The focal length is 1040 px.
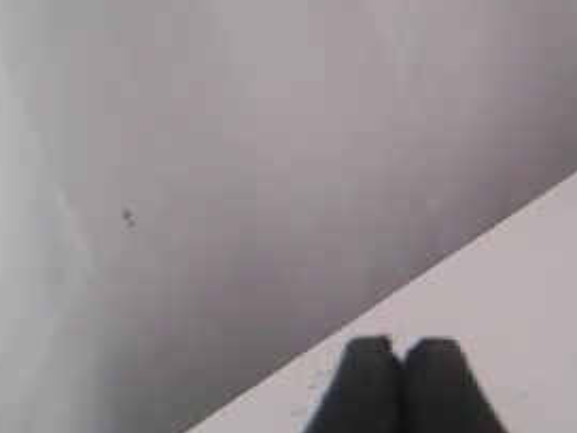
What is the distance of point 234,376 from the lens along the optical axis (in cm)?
66.3

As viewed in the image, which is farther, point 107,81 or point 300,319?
point 300,319

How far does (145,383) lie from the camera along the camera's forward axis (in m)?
0.627

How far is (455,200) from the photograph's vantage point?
2.419 ft

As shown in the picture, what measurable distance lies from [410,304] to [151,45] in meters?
0.212

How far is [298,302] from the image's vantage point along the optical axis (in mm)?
678

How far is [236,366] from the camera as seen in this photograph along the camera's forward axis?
66.2cm

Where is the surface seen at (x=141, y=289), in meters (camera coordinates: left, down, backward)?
(0.083, 0.041, -0.611)

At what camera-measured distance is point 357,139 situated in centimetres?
67.0

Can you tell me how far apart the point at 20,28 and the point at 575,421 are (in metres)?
0.332

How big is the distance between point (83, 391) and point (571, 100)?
1.358 ft

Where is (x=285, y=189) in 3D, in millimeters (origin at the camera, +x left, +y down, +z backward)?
(2, -16, -649)

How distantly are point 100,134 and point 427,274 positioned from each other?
21.5 centimetres

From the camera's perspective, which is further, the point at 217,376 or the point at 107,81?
the point at 217,376

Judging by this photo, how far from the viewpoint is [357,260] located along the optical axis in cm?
69.8

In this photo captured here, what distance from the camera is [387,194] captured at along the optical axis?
0.699m

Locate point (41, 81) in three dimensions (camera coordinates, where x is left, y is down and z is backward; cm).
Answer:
(12.5, -6.9, -54.5)

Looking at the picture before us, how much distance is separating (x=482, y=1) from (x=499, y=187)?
0.467ft

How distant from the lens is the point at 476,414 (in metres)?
0.097

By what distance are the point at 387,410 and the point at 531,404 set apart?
43.7 centimetres
